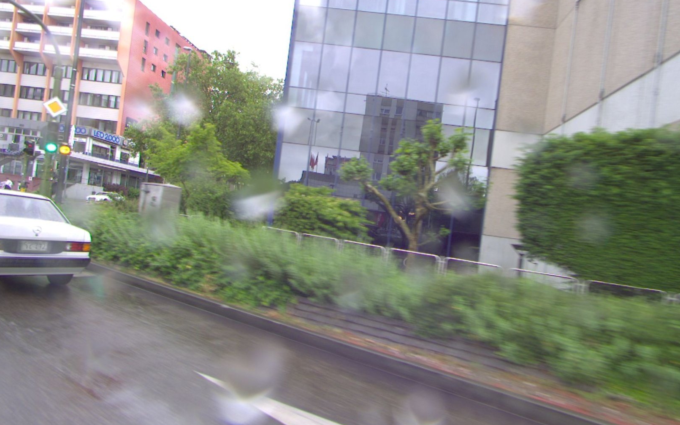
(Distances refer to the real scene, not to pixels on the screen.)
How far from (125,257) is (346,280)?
486 centimetres

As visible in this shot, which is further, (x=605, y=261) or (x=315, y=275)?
(x=605, y=261)

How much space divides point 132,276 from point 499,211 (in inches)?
611

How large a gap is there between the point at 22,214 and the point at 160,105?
36.0m

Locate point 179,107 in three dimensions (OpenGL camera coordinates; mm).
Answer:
(-13967, 8798, -37648)

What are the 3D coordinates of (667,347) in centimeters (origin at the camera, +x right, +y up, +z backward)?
(328, -131, -394)

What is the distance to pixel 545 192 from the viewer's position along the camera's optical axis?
28.1 feet

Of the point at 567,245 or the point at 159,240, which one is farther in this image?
the point at 567,245

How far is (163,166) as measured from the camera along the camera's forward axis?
674 inches

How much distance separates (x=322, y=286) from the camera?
614 centimetres

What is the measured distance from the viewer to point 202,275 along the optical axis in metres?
7.08

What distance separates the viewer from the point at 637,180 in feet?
25.2

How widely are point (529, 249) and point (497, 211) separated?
33.5 ft

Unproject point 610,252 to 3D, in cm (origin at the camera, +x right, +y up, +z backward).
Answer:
(529, -75, -783)

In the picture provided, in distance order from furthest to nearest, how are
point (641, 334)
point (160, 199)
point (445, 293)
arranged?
point (160, 199), point (445, 293), point (641, 334)

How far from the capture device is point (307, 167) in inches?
774

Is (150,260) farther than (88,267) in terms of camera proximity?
Yes

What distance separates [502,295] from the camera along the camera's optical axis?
5.36m

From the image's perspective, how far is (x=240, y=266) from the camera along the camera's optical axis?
689 cm

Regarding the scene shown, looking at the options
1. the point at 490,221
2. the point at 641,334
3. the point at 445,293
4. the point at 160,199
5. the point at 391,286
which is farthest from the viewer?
the point at 490,221

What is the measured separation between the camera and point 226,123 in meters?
38.4

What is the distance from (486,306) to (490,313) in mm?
240

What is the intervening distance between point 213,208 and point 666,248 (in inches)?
567
